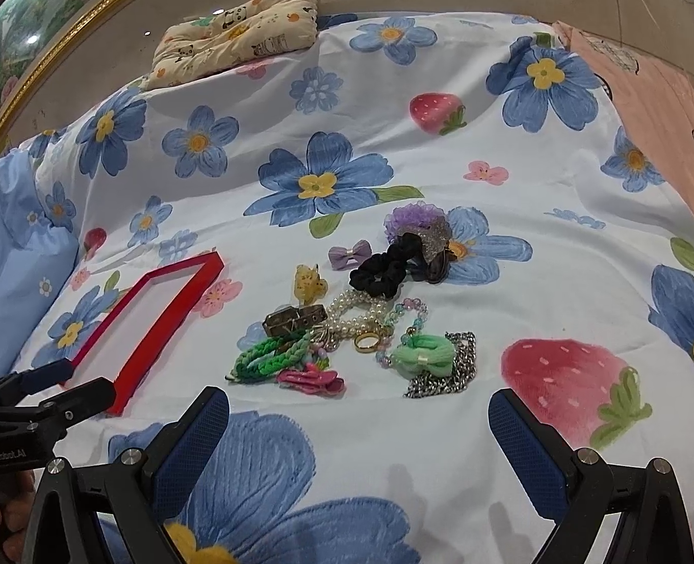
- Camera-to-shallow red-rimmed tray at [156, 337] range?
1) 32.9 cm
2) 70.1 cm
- 1
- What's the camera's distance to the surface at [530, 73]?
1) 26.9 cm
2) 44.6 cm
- 2
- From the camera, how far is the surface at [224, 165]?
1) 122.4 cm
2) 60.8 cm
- 2
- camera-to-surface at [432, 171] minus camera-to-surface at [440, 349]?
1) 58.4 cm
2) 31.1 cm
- 2
